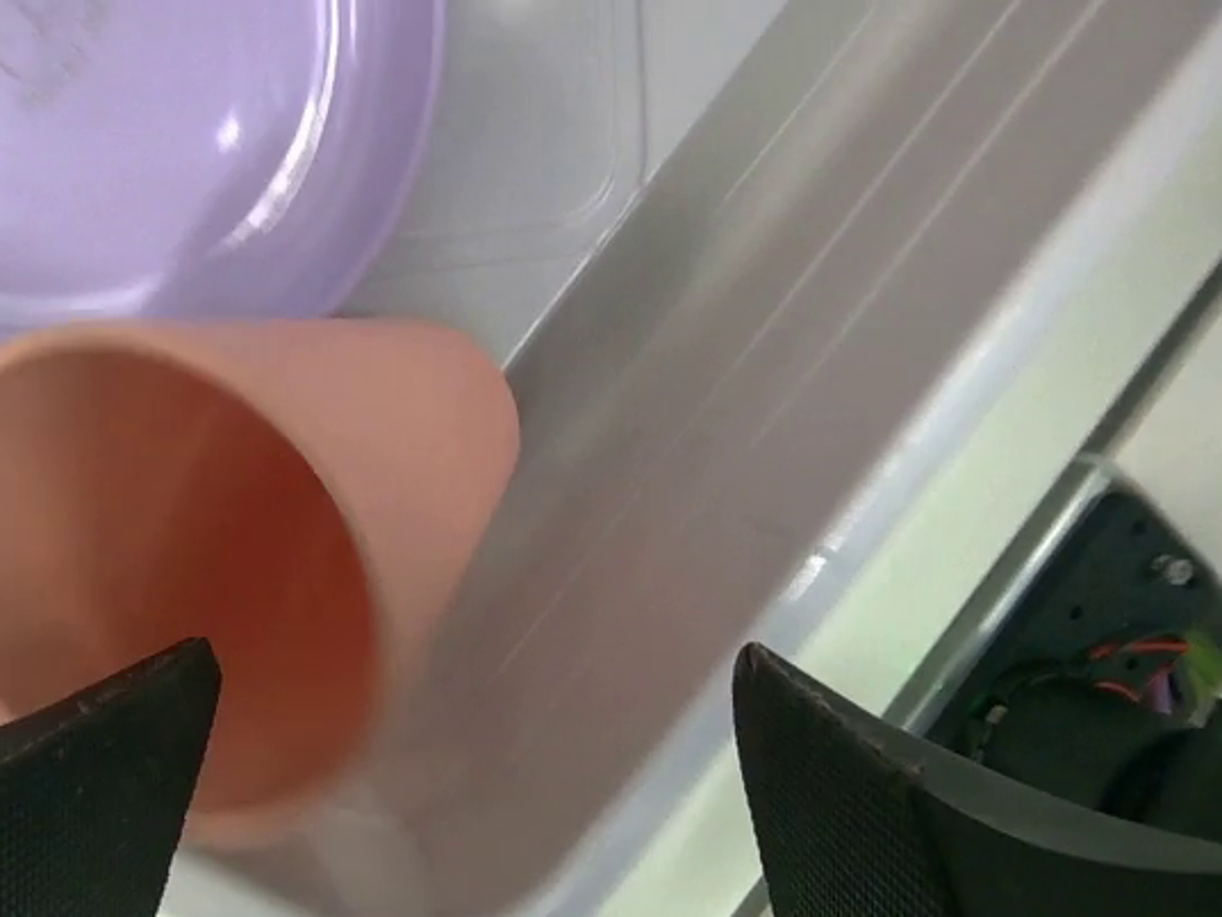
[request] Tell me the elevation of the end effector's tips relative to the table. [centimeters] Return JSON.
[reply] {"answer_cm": 13.3}
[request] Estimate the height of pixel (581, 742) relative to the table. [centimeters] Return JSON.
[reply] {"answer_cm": 9.0}
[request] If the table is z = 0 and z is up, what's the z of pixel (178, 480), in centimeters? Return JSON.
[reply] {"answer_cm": 8.6}
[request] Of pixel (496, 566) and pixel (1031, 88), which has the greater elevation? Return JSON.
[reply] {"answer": "pixel (1031, 88)"}
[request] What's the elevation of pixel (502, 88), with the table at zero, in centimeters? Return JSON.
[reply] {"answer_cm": 0.0}
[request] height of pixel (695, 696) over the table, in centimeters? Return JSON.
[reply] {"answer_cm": 10.6}
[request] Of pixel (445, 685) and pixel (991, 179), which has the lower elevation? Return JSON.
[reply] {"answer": "pixel (445, 685)"}
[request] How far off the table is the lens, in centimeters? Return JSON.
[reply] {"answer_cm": 27.1}
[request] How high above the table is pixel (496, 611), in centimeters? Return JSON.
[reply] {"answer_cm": 3.0}
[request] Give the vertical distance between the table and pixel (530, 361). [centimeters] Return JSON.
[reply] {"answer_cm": 0.0}
